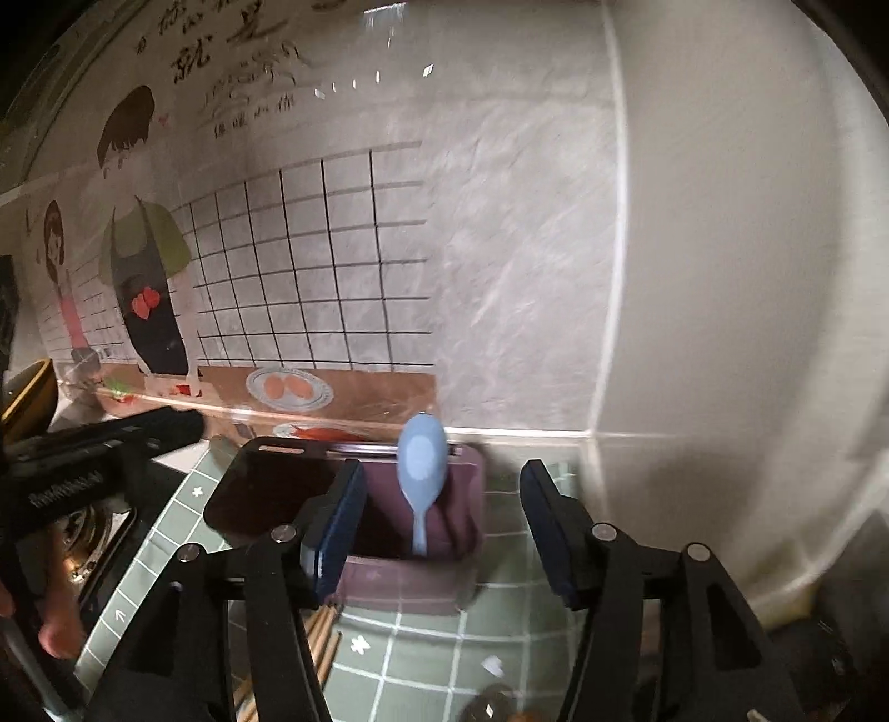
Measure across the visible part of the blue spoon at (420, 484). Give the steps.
Real span: about 3.0 cm
Edge pixels: (399, 484), (443, 484)
Span in pixels = 443 - 399 = 44 px
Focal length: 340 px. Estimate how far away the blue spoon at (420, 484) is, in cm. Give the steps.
Depth = focal length * real span / span in pixels = 340 * 3.0 / 44 = 23.2 cm
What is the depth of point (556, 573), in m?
0.069
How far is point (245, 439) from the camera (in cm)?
38.2
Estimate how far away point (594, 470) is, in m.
0.271
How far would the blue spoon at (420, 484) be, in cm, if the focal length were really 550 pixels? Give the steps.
Depth = focal length * real span / span in pixels = 550 * 3.0 / 44 = 37.5 cm
